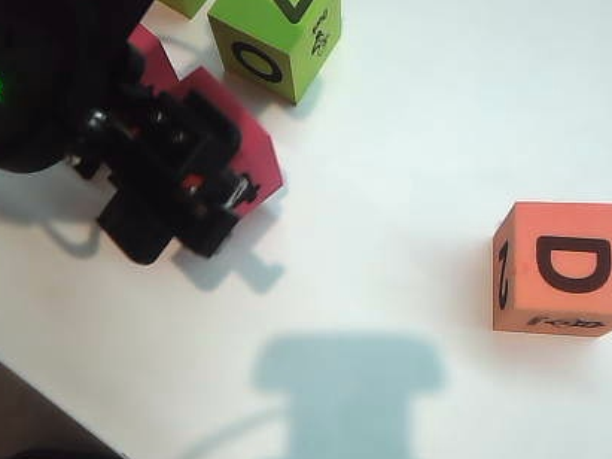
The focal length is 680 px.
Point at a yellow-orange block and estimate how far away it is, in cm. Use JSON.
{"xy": [563, 255], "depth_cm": 29.5}
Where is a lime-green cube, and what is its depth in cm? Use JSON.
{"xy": [279, 32], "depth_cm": 33.5}
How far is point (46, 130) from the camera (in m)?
0.21
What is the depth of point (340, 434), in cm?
33.2
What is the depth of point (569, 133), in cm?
36.3
